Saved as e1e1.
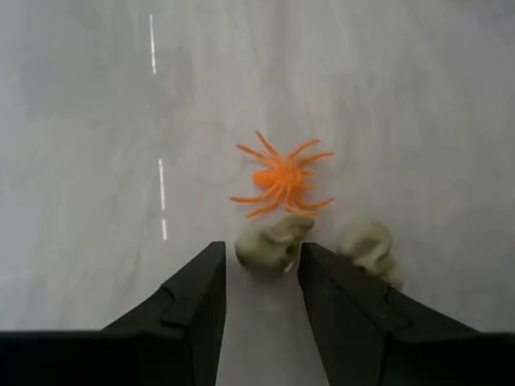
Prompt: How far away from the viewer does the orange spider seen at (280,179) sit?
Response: roughly 11.7 cm

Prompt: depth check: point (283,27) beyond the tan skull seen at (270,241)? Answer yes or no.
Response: yes

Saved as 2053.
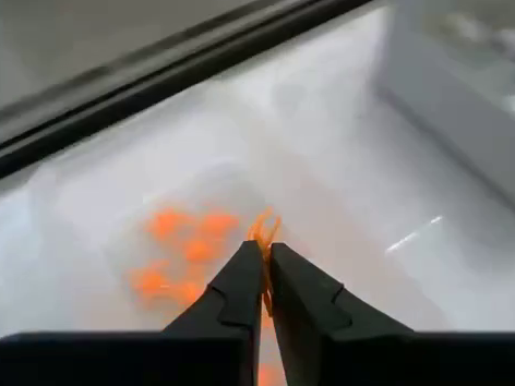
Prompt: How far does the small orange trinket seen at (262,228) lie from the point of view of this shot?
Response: roughly 23.3 cm

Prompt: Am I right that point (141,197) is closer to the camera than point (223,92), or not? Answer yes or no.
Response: yes

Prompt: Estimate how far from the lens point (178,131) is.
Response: roughly 27.3 cm

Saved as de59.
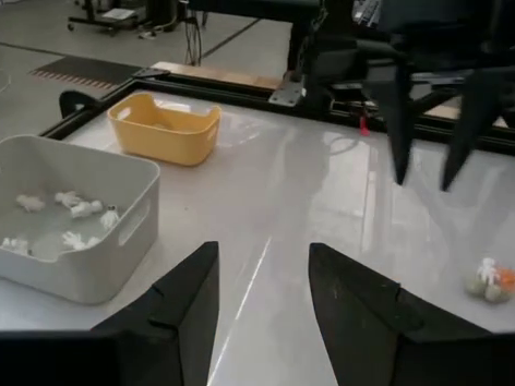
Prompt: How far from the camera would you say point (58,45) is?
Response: roughly 348.2 cm

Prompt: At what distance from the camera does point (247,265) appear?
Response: roughly 37.0 cm

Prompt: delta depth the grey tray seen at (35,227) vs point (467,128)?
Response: roughly 13.7 cm

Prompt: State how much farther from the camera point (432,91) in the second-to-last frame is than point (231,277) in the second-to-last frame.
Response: roughly 16.4 cm

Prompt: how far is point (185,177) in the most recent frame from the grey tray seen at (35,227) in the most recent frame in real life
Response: roughly 19.4 cm

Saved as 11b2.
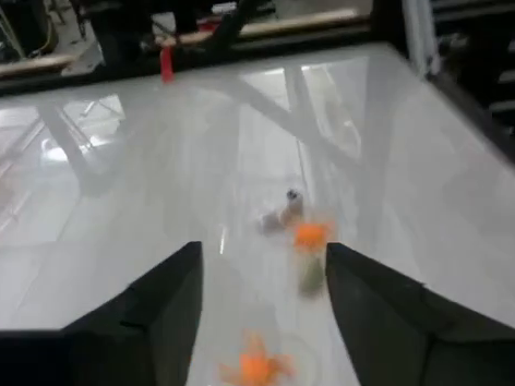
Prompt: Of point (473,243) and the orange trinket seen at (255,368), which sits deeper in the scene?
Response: point (473,243)

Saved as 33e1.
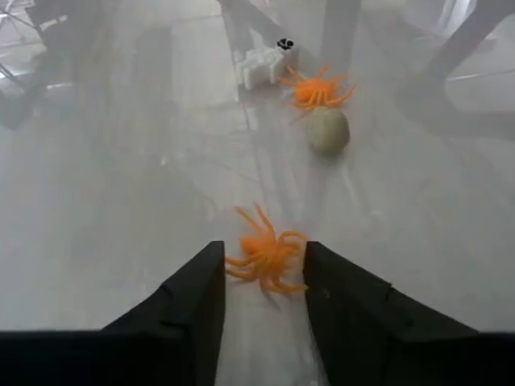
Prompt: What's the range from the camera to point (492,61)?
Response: roughly 17.6 cm

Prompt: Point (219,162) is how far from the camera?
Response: roughly 13.9 cm

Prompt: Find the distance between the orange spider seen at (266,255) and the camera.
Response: roughly 11.3 cm

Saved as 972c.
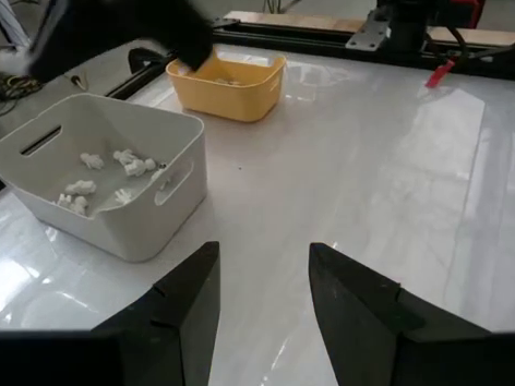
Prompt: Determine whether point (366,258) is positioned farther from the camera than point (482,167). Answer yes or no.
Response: no

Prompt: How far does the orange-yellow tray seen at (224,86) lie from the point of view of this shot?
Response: roughly 44.0 cm

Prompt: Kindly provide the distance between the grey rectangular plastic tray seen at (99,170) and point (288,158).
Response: roughly 22.8 cm

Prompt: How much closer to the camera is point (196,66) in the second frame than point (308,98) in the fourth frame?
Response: 7.6 cm

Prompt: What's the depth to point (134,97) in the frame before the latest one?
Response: roughly 16.7 cm

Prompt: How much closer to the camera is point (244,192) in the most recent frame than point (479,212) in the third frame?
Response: 9.2 cm

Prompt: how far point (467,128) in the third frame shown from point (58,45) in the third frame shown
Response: roughly 417.7 cm

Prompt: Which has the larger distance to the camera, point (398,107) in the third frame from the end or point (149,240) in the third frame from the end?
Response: point (398,107) in the third frame from the end

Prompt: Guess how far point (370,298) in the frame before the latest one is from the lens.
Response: roughly 7.1 cm

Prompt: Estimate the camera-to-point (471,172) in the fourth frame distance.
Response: roughly 25.5 cm

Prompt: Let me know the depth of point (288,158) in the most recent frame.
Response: roughly 42.0 cm

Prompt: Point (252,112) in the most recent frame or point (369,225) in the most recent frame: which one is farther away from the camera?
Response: point (252,112) in the most recent frame

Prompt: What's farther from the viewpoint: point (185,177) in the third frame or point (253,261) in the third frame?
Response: point (185,177) in the third frame

